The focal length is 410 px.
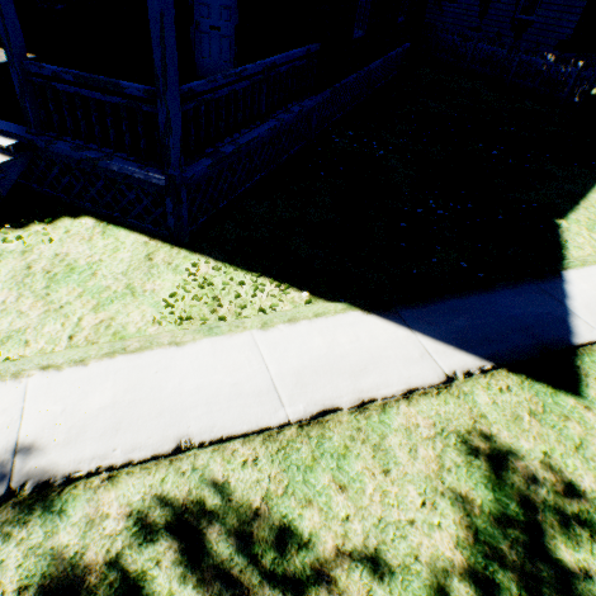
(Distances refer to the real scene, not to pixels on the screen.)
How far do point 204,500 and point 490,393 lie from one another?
2899 millimetres

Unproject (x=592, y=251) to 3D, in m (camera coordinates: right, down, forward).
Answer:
(4.67, -0.77, 6.88)

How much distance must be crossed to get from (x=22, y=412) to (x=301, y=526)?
2.54 metres

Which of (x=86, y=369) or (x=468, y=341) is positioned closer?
(x=86, y=369)

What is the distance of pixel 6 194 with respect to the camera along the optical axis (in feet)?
20.5

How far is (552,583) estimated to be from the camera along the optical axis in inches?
121

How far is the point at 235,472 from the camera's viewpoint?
130 inches

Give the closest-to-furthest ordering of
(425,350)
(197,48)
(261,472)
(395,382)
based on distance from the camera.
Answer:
(261,472) < (395,382) < (425,350) < (197,48)

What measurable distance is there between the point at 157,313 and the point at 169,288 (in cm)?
47

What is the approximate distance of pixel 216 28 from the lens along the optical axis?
8.60 meters

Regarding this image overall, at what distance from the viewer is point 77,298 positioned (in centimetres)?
468

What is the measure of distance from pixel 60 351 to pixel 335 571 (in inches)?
126

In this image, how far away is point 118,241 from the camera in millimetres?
5629

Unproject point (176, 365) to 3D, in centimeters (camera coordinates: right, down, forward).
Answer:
(-123, 67, 402)

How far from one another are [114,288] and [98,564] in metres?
3.04

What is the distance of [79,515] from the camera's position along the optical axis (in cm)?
291

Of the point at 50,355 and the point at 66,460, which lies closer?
the point at 66,460

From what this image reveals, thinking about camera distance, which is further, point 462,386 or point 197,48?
point 197,48

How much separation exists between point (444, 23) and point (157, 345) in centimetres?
2569

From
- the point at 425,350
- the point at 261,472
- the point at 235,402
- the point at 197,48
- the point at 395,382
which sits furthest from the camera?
the point at 197,48

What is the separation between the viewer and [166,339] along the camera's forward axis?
425 centimetres

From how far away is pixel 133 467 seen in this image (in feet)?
10.6

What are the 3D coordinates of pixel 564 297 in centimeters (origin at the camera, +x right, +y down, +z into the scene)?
(348, -3, 567)
